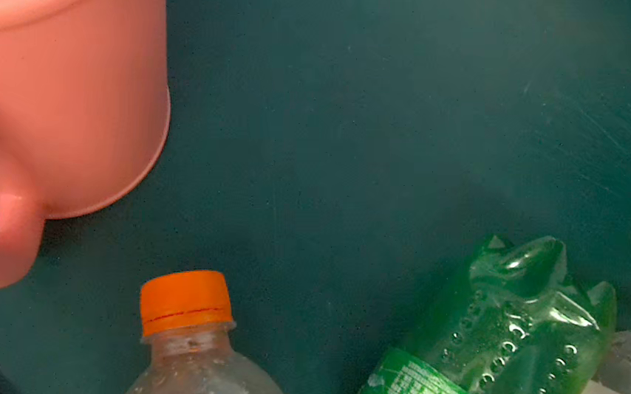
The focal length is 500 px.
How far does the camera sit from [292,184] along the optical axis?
22.7cm

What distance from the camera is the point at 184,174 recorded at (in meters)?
0.214

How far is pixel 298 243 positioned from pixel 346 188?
3.5 centimetres

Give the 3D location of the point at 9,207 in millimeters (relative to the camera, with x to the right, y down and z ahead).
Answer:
(-106, 4, 165)

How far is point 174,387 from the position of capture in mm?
147

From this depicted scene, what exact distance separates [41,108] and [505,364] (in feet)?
0.556

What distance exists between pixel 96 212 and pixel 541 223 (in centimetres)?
21.2

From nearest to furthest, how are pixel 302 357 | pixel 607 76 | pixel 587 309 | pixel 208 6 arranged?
pixel 587 309
pixel 302 357
pixel 208 6
pixel 607 76

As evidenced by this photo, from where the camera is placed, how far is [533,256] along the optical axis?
19.5cm

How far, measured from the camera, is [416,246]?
0.768 ft

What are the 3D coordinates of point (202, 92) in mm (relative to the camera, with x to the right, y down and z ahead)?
(-53, -43, 229)

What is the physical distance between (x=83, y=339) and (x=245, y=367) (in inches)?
2.85

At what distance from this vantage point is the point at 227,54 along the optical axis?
0.239 metres

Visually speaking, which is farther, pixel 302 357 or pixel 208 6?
pixel 208 6

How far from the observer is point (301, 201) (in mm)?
225

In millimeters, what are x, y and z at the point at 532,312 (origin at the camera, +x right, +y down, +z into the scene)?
(78, 40, 184)

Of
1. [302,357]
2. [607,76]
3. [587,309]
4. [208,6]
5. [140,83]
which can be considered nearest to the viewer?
[140,83]

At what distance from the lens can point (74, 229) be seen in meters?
0.195

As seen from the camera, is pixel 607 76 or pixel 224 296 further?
pixel 607 76

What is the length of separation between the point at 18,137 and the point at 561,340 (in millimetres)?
187

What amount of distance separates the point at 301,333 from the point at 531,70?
189 mm

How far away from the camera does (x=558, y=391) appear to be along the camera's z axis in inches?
6.99

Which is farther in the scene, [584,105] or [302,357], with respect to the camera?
[584,105]
